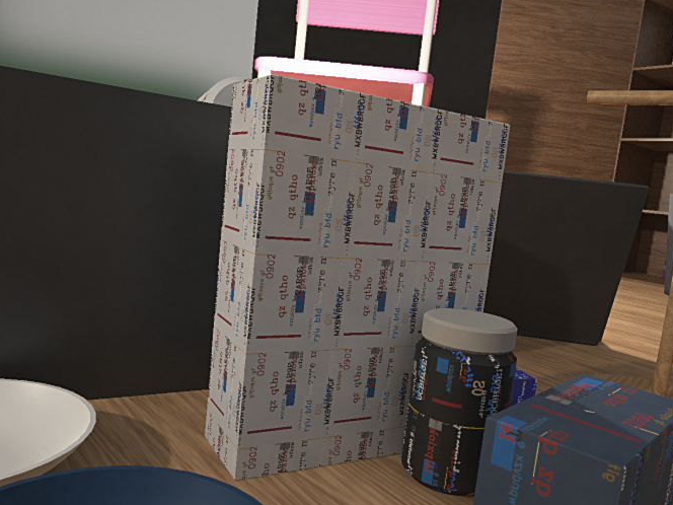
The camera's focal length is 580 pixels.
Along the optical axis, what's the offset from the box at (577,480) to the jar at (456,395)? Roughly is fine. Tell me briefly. About 85 mm further away.
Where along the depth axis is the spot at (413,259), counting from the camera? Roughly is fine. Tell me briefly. I'd say 363 mm.
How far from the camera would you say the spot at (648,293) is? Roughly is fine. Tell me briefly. About 1390 mm.
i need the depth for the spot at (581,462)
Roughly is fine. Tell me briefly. Looks like 238 mm.
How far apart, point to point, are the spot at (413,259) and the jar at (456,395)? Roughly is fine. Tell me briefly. Roughly 88 mm.
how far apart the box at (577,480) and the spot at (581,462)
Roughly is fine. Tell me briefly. About 8 mm.
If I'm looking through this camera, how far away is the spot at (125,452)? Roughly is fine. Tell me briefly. About 348 mm.
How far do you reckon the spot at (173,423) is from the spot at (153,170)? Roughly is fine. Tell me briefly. The distance is about 176 mm.
